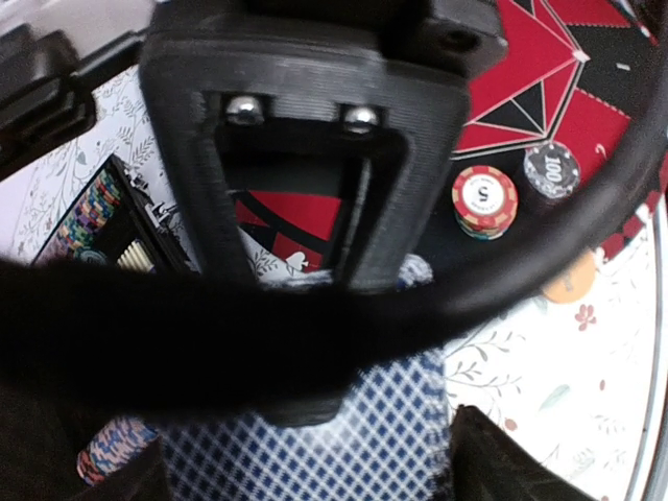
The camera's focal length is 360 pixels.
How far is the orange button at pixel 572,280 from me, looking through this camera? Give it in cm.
approximately 19.6 centimeters

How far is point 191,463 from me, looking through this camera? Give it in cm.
approximately 6.9 centimeters

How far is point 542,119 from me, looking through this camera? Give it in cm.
approximately 23.1 centimeters

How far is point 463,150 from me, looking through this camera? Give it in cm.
approximately 24.0 centimeters

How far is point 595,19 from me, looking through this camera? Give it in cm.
approximately 24.2 centimeters

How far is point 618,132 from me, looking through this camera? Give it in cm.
approximately 21.2 centimeters

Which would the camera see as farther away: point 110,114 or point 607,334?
point 110,114

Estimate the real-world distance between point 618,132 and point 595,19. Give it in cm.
approximately 14.7 centimeters

